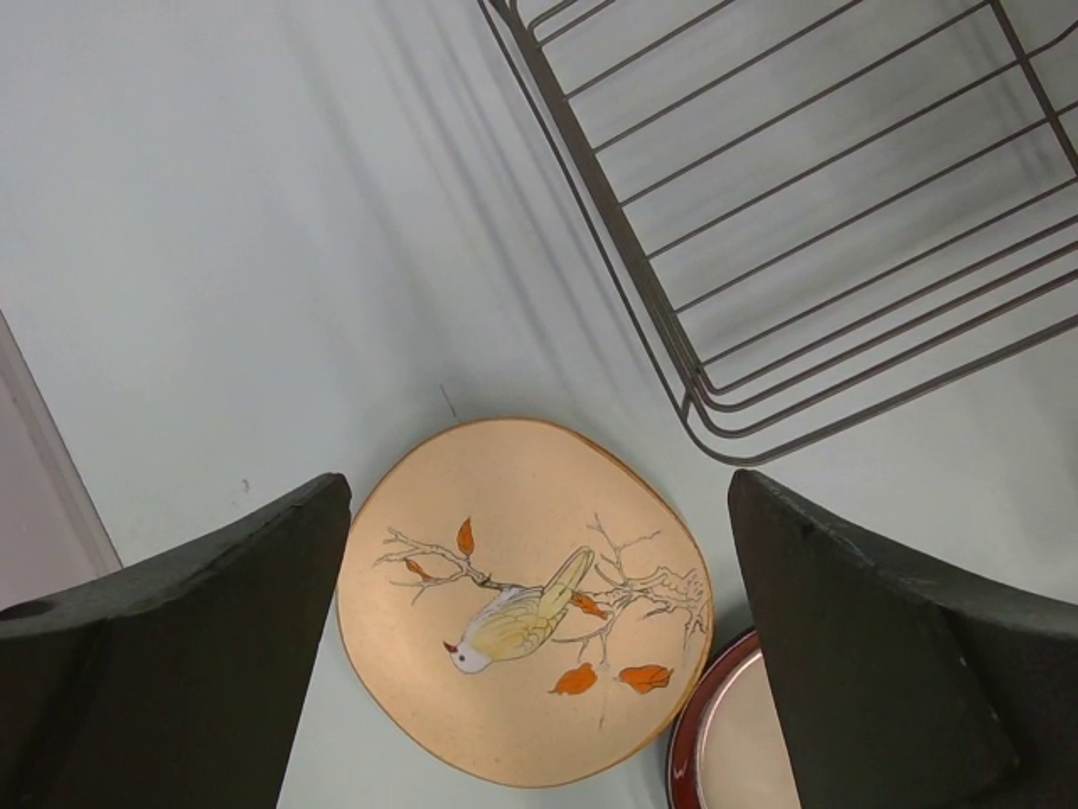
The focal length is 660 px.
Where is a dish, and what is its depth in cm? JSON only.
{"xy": [728, 762], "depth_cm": 35.9}
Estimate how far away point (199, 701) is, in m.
0.087
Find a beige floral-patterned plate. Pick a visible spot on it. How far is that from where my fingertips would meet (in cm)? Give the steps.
Where the fingertips would meet: pixel (536, 488), depth ≈ 14.9 cm
Beige floral-patterned plate: pixel (526, 590), depth ≈ 37.0 cm
Forward = object depth − fingertip depth = 37.0 − 14.9 = 22.1 cm
Right of the fingertips ≈ -0.8 cm
Down from the fingertips ≈ 8.4 cm
Distance = √(forward² + right² + down²) = √(22.1² + (-0.8)² + 8.4²) = 23.7 cm
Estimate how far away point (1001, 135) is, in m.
0.319
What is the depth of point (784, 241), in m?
0.338
